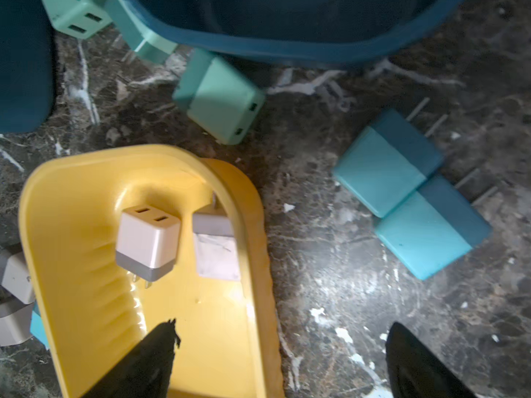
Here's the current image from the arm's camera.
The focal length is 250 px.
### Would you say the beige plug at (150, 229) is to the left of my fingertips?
Yes

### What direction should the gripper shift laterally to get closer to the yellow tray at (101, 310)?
left

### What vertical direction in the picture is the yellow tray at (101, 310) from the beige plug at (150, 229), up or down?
down

